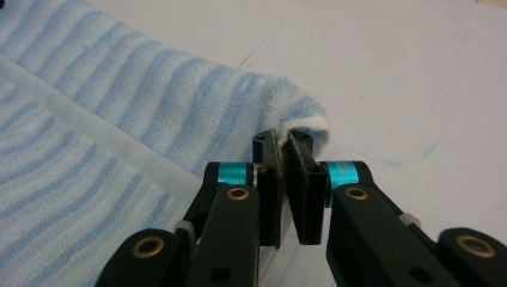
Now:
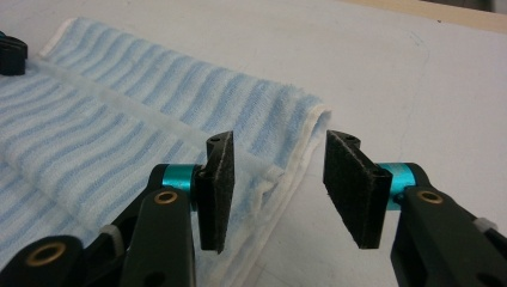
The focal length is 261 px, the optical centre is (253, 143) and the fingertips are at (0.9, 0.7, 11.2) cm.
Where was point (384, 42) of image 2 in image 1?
[419, 20]
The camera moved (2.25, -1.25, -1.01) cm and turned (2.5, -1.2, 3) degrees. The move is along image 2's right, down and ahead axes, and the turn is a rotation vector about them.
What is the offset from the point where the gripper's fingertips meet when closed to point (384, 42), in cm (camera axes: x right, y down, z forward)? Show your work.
Match in image 1: (419, 20)
Lens distortion: small
Without the rotation = (419, 20) rotated by (-2.5, 1.2, -3) degrees = (417, 24)
Disparity in x = 417 − 384 = 33 px
Pixels from centre = 417 − 253 = 164 px
Depth = (focal length × move right − pixels from centre × move ahead) / disparity = (261 × 2.25 − 164 × (-1.01)) / 33 = (587.25 − (-165.64)) / 33 = 752.89 / 33 = 22.8 cm
Right of the camera ≈ 11.6 cm
Down from the camera ≈ -8.9 cm
From the fingertips = (right, down, depth) − fingertips = (11.6, -8.9, 22.8) − (0.9, 0.7, 11.2) = (10.7, -9.6, 11.6) cm
Would closing now pinch that exact spot? no
